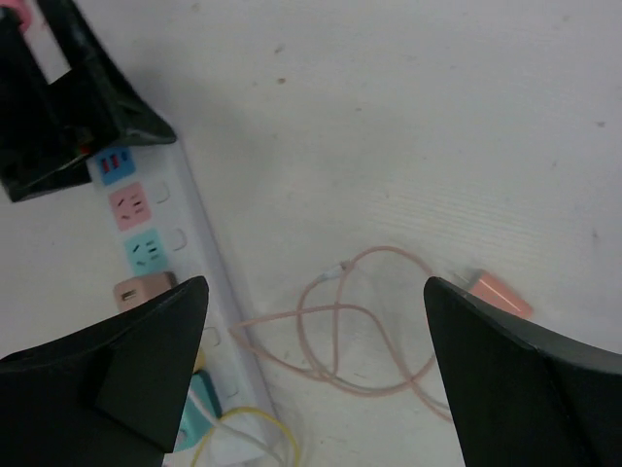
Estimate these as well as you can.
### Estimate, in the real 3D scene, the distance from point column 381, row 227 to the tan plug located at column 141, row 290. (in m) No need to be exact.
0.19m.

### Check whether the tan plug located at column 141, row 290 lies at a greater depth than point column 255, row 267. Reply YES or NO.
NO.

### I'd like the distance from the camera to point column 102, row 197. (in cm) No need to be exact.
33cm.

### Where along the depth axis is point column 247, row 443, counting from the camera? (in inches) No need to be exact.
12in.

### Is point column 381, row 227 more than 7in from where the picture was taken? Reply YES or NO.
YES.

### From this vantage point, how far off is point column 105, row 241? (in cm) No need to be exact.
36cm.

